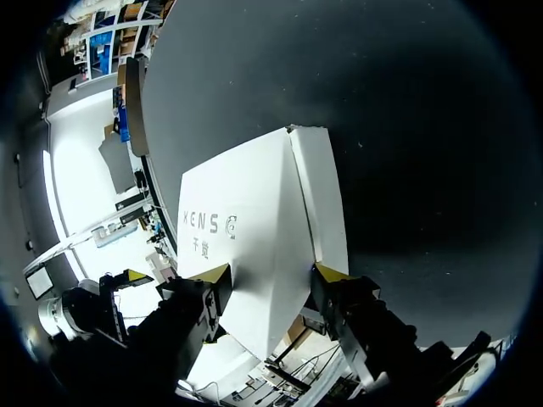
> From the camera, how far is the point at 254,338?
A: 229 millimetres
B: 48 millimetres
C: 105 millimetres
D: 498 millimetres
C: 105 millimetres
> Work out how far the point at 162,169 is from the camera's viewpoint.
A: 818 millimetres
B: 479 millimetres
B: 479 millimetres
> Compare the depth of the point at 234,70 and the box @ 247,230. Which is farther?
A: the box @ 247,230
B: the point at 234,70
B: the point at 234,70
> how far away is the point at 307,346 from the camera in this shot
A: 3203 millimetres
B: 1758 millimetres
B: 1758 millimetres
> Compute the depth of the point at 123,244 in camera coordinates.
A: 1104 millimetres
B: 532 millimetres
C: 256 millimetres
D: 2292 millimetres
D: 2292 millimetres
